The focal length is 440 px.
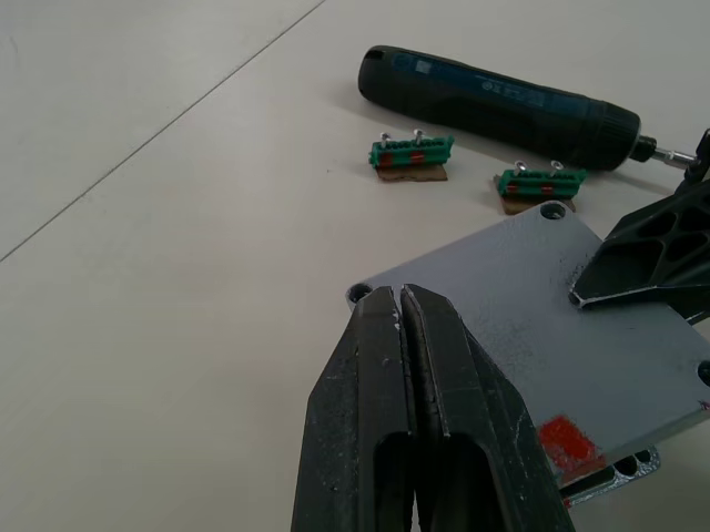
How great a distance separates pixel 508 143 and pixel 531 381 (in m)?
0.194

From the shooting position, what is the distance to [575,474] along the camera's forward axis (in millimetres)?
93

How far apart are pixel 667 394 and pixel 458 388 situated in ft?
0.231

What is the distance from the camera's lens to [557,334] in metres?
0.111

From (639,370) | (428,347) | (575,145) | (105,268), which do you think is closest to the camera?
(428,347)

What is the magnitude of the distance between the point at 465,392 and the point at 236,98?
24.8 cm

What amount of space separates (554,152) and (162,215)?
0.213 meters

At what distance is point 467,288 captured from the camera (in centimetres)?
12.1

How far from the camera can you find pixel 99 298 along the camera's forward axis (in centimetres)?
17.2

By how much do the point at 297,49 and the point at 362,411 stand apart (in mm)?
300

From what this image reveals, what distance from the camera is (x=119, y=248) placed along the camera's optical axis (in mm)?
188

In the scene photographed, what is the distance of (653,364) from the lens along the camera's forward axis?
105 millimetres

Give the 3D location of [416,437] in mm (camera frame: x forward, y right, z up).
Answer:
(60, 9, -24)

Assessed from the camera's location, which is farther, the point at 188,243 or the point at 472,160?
the point at 472,160

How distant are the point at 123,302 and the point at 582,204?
23.2 centimetres

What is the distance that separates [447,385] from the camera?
2.49 inches

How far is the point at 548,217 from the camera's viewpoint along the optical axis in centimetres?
13.7

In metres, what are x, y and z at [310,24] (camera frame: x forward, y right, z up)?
(0.329, -0.034, 0.182)

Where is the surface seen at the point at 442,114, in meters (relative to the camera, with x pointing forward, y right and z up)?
(0.255, 0.051, 0.088)

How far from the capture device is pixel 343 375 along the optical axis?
0.068 metres

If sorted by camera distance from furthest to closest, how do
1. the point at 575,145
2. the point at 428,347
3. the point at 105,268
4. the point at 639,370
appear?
the point at 575,145, the point at 105,268, the point at 639,370, the point at 428,347

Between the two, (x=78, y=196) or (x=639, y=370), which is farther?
(x=78, y=196)

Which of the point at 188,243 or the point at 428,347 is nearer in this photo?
the point at 428,347
